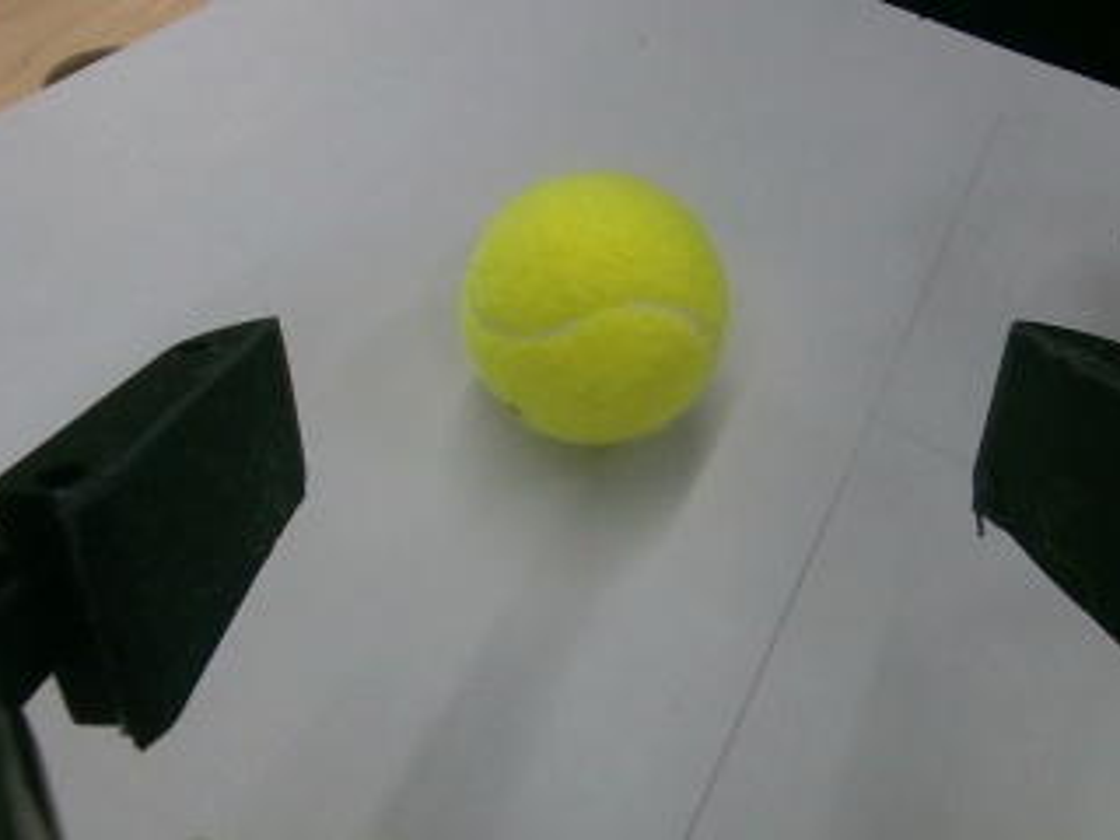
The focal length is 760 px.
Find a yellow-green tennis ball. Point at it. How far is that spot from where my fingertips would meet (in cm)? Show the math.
Where the fingertips would meet: at (624, 386), depth ~ 10.8 cm
Yellow-green tennis ball: at (593, 288), depth ~ 16.3 cm
Ahead = object depth - fingertip depth = 16.3 - 10.8 = 5.5 cm
Right of the fingertips ~ -0.4 cm
Down from the fingertips ~ -2.4 cm
Distance = sqrt(ahead**2 + right**2 + down**2) = sqrt(5.5**2 + (-0.4)**2 + (-2.4)**2) = 6.0 cm
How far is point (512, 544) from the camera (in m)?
0.191
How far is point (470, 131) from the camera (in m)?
0.283
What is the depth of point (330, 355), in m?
0.218
